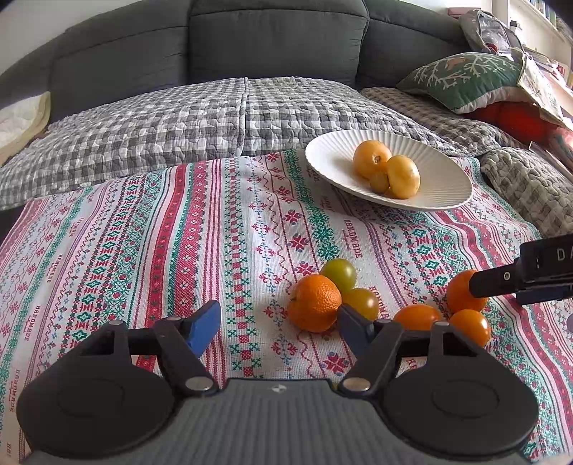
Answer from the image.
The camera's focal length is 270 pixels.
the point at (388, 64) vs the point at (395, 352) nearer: The point at (395, 352).
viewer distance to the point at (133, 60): 63 centimeters.
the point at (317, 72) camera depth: 70 centimeters.
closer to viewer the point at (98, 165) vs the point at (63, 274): The point at (63, 274).
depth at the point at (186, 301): 18 centimeters.
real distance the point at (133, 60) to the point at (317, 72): 61 centimeters.
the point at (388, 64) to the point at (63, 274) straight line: 99 centimeters.
